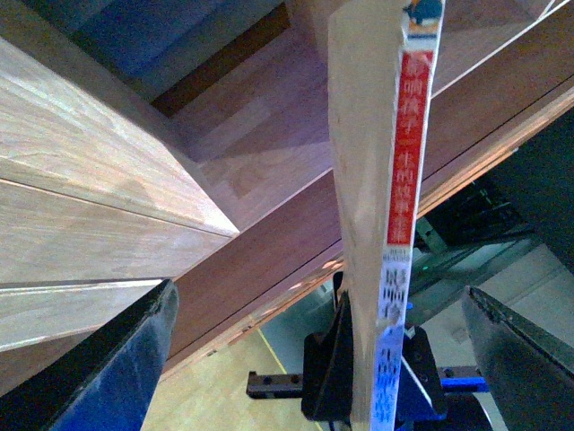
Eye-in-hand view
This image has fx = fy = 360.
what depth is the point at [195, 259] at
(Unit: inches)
~26 inches

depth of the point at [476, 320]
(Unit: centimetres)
~10 centimetres

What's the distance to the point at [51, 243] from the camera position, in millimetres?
~325 millimetres

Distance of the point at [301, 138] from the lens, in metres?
~0.72 metres

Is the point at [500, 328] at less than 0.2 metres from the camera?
Yes

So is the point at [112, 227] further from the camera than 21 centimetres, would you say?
Yes

